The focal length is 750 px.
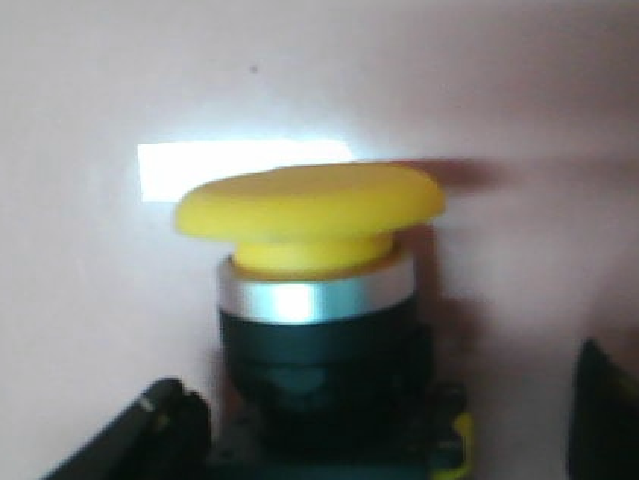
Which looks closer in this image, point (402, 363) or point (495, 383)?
point (402, 363)

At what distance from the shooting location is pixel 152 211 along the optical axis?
13.9 centimetres

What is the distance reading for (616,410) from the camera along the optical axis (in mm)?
95

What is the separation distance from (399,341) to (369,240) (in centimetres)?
1.5

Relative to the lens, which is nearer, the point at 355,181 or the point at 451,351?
the point at 355,181

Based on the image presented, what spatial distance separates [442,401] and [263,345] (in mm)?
29

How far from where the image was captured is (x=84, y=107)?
0.445 feet

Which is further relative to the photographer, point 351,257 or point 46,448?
point 46,448

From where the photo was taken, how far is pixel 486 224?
0.415 feet

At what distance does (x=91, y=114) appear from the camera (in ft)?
0.455

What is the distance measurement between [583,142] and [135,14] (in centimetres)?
8.1

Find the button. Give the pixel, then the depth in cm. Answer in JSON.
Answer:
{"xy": [324, 347], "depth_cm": 9.4}

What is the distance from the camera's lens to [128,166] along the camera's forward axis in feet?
0.445

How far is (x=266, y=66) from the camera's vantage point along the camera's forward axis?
5.16 inches

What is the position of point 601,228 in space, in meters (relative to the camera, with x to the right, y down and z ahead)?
(0.047, -0.002, 0.122)

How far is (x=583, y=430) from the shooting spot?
108mm

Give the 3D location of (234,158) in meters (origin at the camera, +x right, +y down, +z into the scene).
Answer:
(-0.015, -0.014, 0.131)
